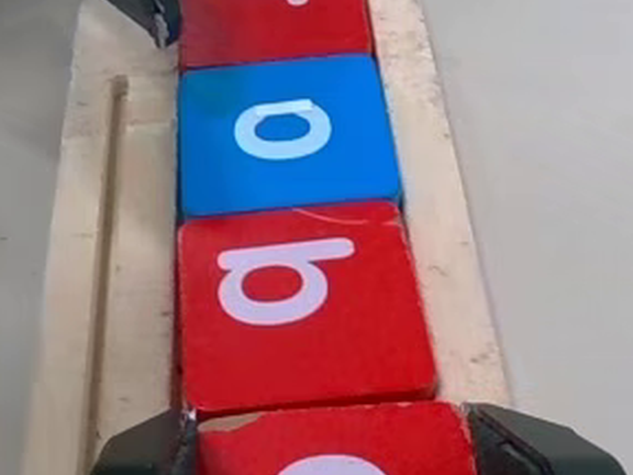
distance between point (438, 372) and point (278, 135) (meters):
0.043
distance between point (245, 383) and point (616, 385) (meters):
0.049
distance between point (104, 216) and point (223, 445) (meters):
0.050
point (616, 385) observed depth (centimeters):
11.5
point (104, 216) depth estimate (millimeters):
130
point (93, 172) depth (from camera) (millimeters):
135
